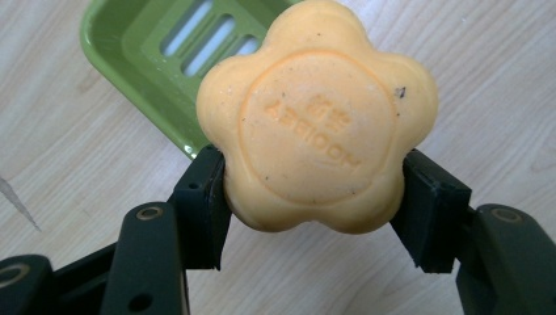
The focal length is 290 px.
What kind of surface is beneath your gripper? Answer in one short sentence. It is a light surface with a wood-grain pattern.
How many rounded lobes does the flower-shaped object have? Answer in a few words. Five lobes
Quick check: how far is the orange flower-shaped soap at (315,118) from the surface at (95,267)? Approximately 0.059m.
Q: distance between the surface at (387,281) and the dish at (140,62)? Roughly 0.190m in a straight line.
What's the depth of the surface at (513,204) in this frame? It's 0.159m away.
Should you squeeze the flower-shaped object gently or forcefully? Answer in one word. Gently
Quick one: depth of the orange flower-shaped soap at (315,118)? 0.058m.
